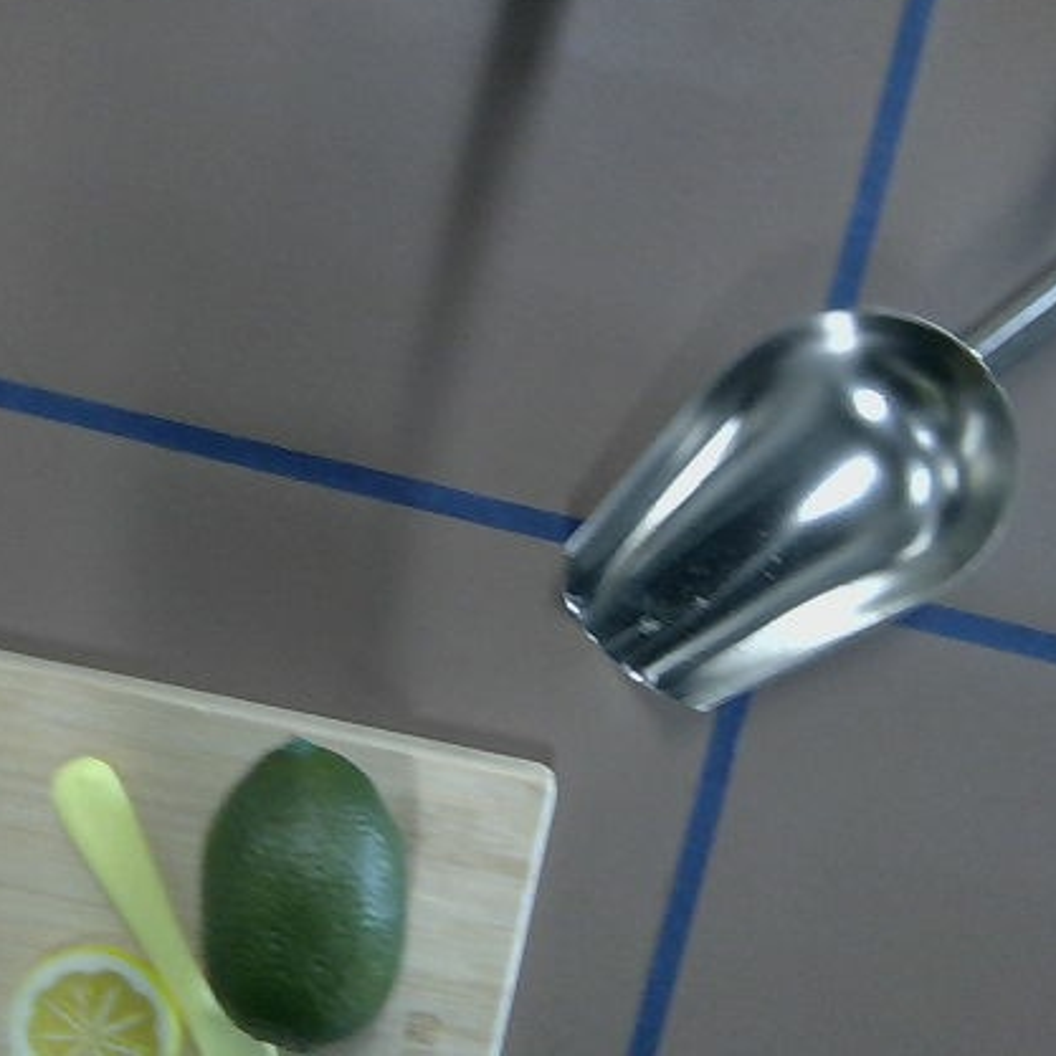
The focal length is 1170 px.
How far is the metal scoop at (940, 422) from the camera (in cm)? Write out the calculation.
Physical span ~ 7.7 cm
Edge pixels: (843, 310), (1009, 502)
Span in the image = sqrt((1009 - 843)**2 + (502 - 310)**2) = 254 px
Distance from the camera = focal length * physical span / span in the image = 1170 * 7.7 / 254 = 35.5 cm
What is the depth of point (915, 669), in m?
0.40
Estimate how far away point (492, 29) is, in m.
0.41
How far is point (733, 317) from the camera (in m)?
0.40
